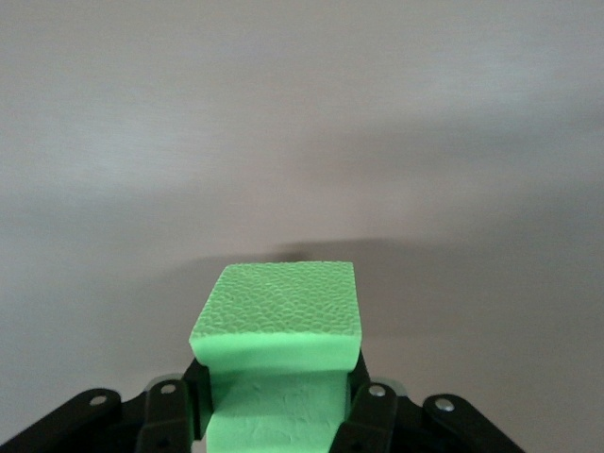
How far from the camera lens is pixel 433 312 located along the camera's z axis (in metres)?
0.235

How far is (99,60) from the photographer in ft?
0.668

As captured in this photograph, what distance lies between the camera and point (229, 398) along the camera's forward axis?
0.128 m

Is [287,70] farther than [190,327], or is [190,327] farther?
[190,327]

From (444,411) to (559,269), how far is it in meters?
0.176

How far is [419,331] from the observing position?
238 millimetres

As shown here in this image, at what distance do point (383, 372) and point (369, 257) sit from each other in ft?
0.267

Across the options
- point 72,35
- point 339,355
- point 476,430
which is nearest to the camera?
point 476,430

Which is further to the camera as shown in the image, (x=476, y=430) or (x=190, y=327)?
(x=190, y=327)

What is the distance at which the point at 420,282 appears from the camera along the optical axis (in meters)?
0.231

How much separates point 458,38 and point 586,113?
0.285 feet

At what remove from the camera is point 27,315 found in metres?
0.237

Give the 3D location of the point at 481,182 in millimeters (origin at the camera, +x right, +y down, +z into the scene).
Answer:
(105, -29, 217)

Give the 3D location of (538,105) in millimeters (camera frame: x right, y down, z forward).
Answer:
(133, -72, 207)

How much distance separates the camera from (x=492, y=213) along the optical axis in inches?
8.70

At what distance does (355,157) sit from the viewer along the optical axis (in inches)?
8.44

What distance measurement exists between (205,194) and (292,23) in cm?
10.8

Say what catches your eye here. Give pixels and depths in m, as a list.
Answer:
- green block [279,326]: 0.123 m
